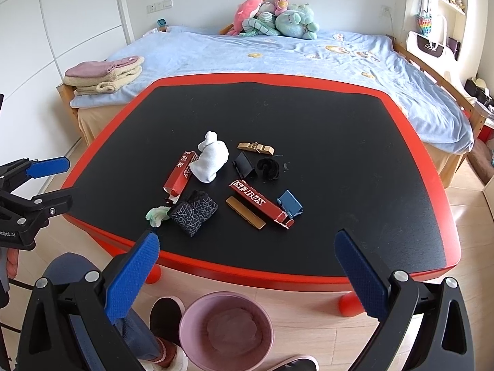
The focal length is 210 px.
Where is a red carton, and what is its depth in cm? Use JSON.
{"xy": [262, 204], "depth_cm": 25.1}
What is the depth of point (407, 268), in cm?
18.2
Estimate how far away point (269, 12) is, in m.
1.15
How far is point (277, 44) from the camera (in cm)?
102.2
